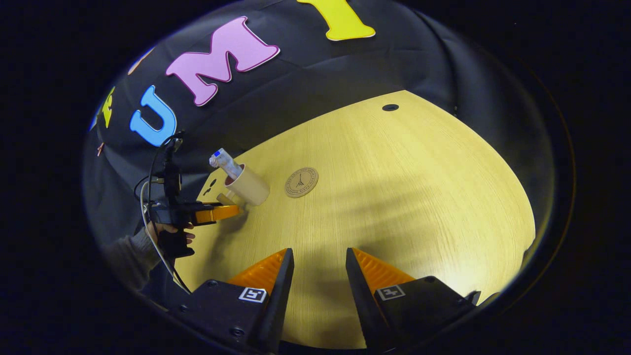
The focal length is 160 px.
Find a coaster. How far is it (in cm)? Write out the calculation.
Location: (301, 182)
Edge pixels: (287, 194), (316, 170)
Span in the image = √((316 − 287)² + (194 − 170)²) = 38 px
Physical span ≈ 8.9 cm
Depth = focal length × physical span / span in the image = 160 × 8.9 / 38 = 37.5 cm
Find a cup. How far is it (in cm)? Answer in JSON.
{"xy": [248, 186], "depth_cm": 33.9}
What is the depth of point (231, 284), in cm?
6.7
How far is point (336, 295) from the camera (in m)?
0.16
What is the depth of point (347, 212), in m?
0.25
